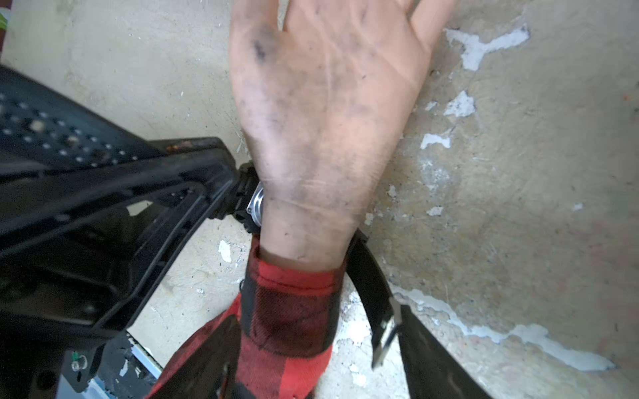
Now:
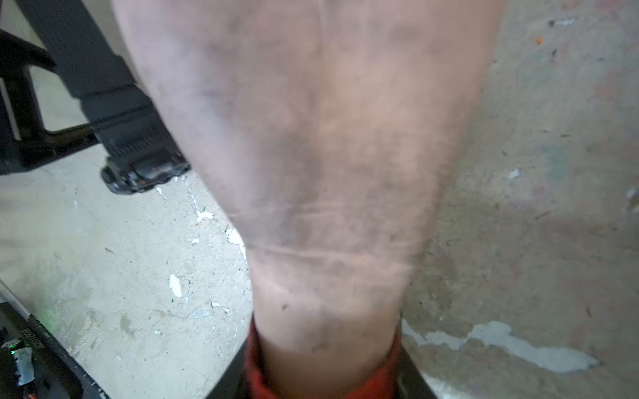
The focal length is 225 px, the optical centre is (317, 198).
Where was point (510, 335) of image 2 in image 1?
[546, 336]
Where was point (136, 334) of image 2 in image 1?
[175, 290]
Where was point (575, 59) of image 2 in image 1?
out of view
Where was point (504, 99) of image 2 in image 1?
[583, 141]
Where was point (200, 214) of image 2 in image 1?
hidden
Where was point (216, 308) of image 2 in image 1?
hidden
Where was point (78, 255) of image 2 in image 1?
hidden
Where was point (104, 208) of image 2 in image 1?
hidden
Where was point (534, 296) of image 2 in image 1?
[573, 309]
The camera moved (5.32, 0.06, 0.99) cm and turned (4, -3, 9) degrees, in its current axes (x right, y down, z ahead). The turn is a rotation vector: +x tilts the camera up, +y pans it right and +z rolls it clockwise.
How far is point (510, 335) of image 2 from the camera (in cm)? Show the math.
Match in image 1: (546, 336)
Lens distortion: small, but non-square pixels can throw off triangulation
Estimated depth ≈ 9.8 cm
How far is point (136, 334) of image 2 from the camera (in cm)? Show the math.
Match in image 1: (175, 290)
Lens distortion: small, but non-square pixels can throw off triangulation
Estimated depth ≈ 19.5 cm
